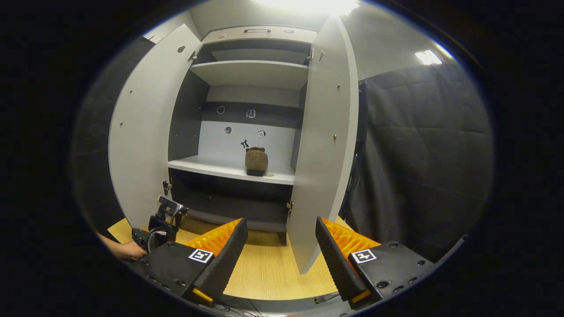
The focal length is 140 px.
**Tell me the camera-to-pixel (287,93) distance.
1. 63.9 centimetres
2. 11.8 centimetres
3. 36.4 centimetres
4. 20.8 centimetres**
1

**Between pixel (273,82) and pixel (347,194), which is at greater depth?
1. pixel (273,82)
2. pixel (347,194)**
2

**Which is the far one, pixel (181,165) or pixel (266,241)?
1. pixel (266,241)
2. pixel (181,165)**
1

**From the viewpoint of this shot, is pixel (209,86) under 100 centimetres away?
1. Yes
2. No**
1

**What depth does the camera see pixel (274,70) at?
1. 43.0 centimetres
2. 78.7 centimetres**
1

